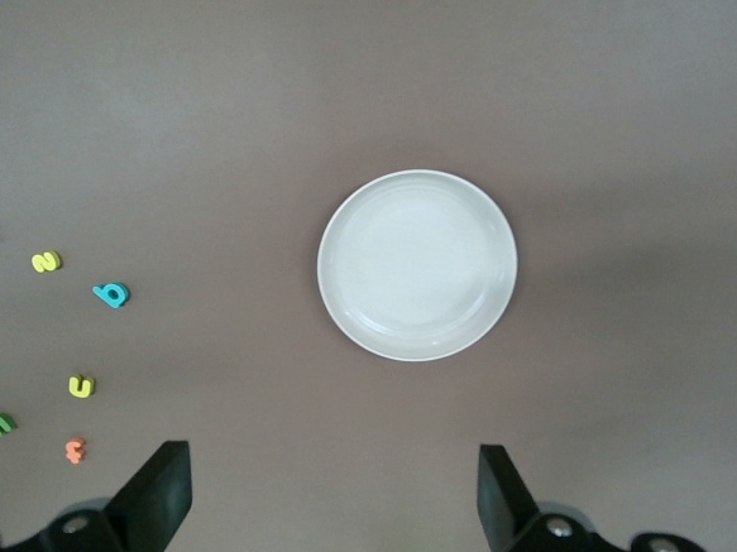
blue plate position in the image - no blue plate visible
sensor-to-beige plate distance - 50.6 centimetres
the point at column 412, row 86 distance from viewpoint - 46.1 centimetres
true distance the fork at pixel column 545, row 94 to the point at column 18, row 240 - not found
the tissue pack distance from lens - no tissue pack visible
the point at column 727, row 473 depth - 56.7 centimetres
